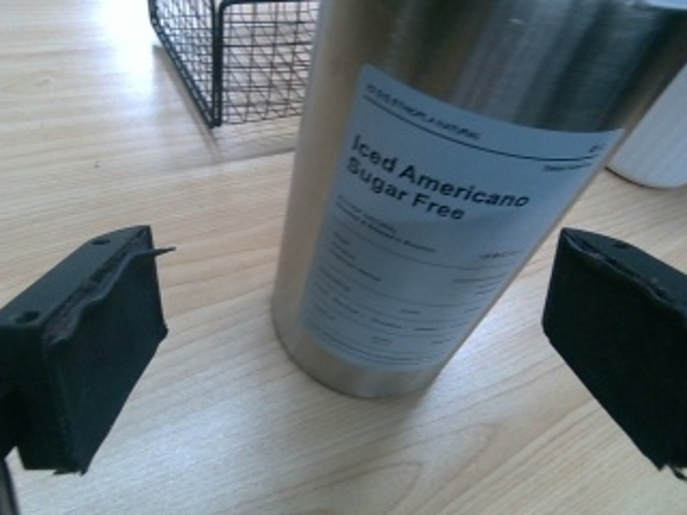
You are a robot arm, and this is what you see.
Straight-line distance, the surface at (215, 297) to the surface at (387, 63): 15 cm.
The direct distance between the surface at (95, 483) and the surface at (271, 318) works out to 9 cm.
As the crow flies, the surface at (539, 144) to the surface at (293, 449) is 14 cm.
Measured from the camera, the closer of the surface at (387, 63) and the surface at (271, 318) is the surface at (387, 63).
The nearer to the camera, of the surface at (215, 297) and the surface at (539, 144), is the surface at (539, 144).
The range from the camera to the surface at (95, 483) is 16 cm.
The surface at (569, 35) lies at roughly 8 cm from the camera.
